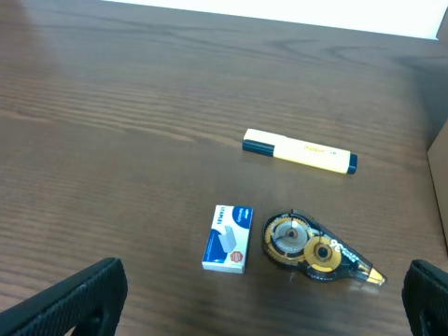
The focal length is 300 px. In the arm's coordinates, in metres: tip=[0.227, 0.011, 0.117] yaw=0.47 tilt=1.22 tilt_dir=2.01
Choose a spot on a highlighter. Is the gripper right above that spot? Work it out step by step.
Highlighter: pixel (267, 144)
Going straight down, the gripper lands: below the picture
Offset right in the picture ≈ 0.015 m
Offset up in the picture ≈ 0.190 m
Picture right, in the arm's axes = (cos(yaw), sin(yaw)) = (cos(0.47), sin(0.47)) = (0.892, 0.453)
Picture up, in the arm's axes = (-sin(yaw), cos(yaw)) = (-0.453, 0.892)
Move = offset right × picture right + offset up × picture up = 0.015 × (0.892, 0.453) + 0.190 × (-0.453, 0.892) = (-0.073, 0.176) m
Target = tip + move = (0.227, 0.011) + (-0.073, 0.176) = (0.154, 0.187) m
Distance to move = √((-0.073)² + 0.176²) = 0.191 m
Lined up (within 0.02 m)? 0.191 ≥ 0.02, so no
